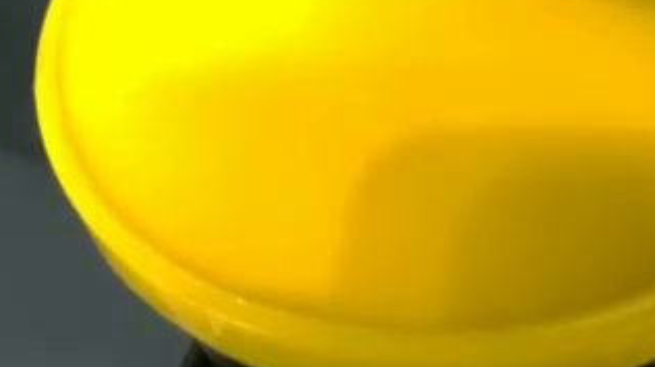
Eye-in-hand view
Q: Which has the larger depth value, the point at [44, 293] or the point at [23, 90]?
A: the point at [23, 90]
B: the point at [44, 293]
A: A: the point at [23, 90]
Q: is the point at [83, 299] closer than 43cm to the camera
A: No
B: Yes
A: B: Yes
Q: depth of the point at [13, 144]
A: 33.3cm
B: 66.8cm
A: A: 33.3cm
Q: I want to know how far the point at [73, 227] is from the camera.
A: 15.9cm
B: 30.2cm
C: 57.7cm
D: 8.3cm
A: B: 30.2cm
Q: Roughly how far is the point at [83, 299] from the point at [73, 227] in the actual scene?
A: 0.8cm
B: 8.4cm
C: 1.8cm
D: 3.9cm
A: D: 3.9cm
